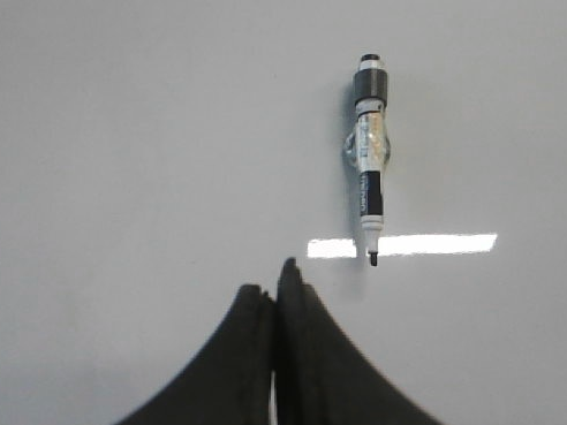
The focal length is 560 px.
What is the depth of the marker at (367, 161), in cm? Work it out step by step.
Actual size ≈ 13.2 cm
Endpoints: (367, 54), (367, 255)
Size in the image = 255 − 54 = 201 px
Distance from the camera = focal length × actual size ÷ size in the image = 560 × 13.2 ÷ 201 = 36.8 cm
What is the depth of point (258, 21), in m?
0.398
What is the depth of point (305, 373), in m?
0.085
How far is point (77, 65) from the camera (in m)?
0.391
